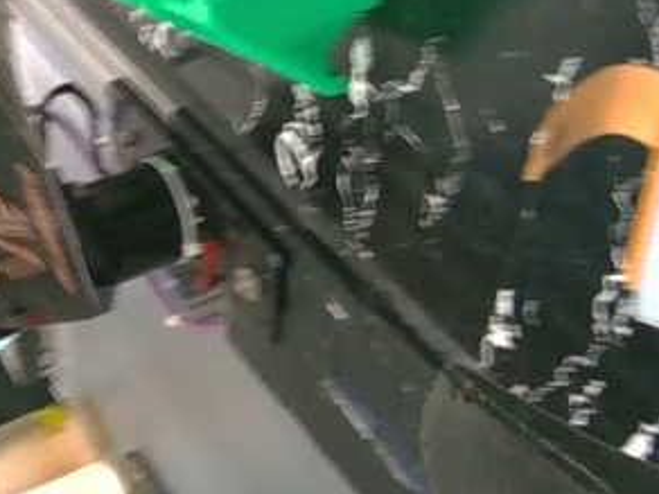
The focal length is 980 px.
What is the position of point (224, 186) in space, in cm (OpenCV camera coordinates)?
(-5.9, -3.3, 53.9)

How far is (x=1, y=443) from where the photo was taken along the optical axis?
3.185ft

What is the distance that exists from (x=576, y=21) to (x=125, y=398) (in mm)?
662

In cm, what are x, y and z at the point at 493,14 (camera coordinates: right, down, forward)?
(4.9, -7.3, 32.1)

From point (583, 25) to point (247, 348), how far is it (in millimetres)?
341

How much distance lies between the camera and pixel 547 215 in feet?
1.10

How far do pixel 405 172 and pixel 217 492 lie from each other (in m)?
0.42

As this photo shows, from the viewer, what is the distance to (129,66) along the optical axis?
0.59m

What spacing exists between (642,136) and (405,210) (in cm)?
12.5

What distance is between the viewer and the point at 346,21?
357 mm

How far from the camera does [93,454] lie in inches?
39.86

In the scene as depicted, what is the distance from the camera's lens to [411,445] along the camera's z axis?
460 mm

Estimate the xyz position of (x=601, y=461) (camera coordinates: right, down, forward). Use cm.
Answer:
(2.7, 2.2, 10.7)

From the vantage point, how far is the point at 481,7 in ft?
1.06

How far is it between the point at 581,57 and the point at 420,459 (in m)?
0.22

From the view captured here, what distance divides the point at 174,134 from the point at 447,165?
24.5cm

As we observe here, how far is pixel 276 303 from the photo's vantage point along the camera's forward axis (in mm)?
524

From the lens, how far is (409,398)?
44.8 cm
